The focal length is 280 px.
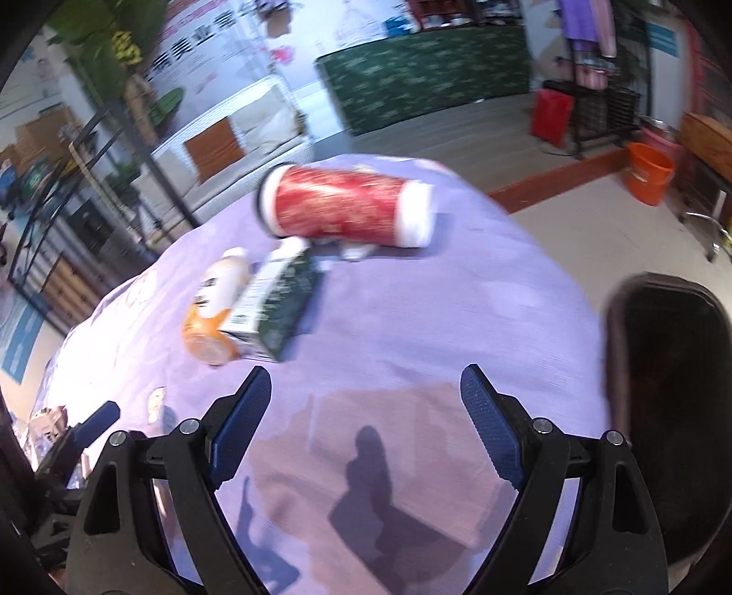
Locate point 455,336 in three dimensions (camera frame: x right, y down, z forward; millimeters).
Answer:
(60, 27, 185)

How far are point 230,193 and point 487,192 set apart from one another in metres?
1.229

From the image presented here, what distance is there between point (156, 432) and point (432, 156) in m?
1.631

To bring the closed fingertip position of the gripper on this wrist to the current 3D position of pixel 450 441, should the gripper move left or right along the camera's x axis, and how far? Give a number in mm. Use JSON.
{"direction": "right", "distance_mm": 46}

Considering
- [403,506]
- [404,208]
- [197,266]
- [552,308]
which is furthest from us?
[197,266]

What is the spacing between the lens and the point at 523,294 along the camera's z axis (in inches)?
7.09

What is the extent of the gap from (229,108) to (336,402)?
195.1cm

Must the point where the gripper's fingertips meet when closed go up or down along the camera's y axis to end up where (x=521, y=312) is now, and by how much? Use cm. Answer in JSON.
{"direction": "up", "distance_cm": 2.6}

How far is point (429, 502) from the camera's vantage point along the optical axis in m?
0.122

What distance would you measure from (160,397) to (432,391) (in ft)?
1.014

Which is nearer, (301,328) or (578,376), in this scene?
(578,376)

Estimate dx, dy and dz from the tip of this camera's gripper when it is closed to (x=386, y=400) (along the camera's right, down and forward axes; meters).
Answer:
(0.011, 0.030, 0.043)

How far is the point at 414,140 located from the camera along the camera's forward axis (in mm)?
1638

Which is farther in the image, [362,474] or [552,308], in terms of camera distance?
[552,308]

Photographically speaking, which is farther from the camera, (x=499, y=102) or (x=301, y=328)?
(x=499, y=102)

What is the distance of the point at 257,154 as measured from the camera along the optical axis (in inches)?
52.89

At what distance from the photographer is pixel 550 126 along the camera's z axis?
3.685ft

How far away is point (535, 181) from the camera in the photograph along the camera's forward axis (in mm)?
1061

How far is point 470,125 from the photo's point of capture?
5.176 ft

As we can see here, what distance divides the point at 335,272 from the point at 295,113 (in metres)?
1.295

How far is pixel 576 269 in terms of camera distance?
2.833ft

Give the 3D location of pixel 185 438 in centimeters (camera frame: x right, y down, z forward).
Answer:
(-5.3, 4.2, 6.2)

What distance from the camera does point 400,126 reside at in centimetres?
189.6

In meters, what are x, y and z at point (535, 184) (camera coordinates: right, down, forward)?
(0.776, -0.521, 1.069)

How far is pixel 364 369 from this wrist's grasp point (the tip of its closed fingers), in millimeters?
67

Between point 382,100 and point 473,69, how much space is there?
0.887 m

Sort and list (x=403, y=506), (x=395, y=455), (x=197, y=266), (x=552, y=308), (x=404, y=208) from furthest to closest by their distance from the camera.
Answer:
(x=197, y=266), (x=404, y=208), (x=552, y=308), (x=395, y=455), (x=403, y=506)
